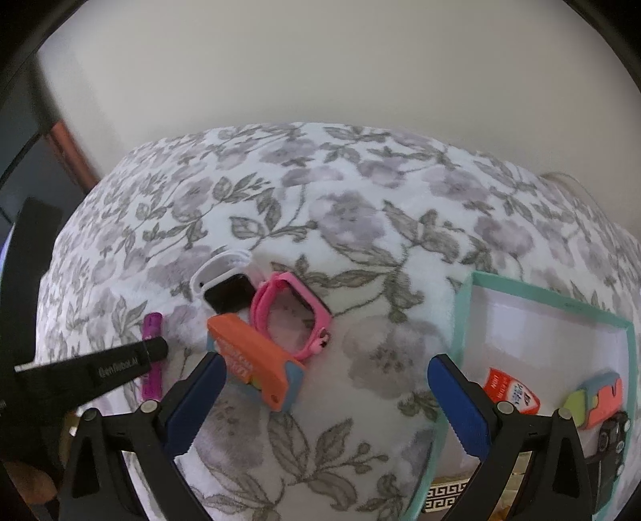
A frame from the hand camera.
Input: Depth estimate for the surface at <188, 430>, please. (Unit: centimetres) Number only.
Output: 6.9
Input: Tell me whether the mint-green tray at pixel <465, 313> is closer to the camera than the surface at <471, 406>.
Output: Nope
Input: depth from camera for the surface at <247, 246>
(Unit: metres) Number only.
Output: 0.214
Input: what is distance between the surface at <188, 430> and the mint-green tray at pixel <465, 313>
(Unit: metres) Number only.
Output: 0.156
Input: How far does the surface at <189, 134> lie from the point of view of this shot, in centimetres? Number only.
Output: 40.9
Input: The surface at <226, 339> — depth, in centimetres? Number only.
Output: 13.9
